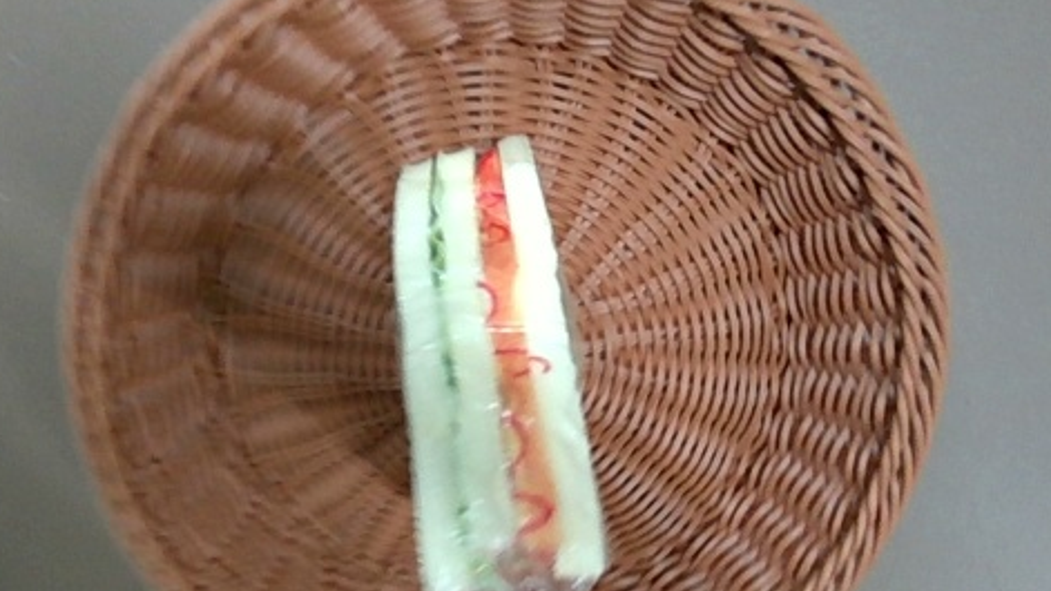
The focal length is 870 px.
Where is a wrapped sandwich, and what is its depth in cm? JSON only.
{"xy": [494, 391], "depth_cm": 23.4}
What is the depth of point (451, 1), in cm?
28.4
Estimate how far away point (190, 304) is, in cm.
31.8
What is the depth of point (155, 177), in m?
0.279
